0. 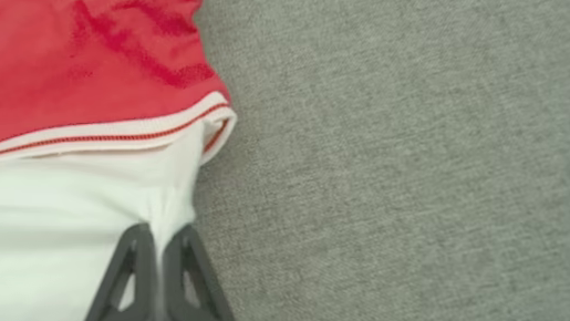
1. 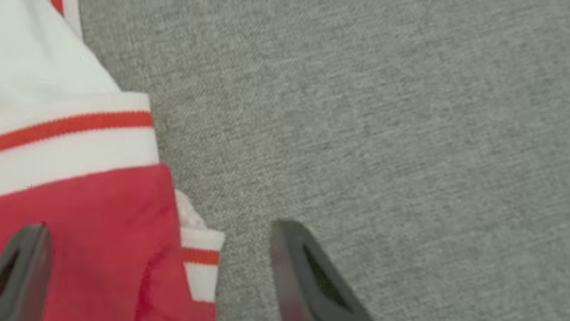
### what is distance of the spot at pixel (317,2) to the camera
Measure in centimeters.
15.8 cm

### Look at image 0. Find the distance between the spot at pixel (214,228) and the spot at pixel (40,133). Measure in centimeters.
6.0 cm

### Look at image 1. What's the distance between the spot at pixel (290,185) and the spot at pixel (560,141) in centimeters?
6.9 cm

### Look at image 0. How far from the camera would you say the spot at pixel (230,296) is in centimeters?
14.9 cm

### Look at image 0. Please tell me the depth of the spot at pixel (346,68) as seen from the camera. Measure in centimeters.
18.8 cm

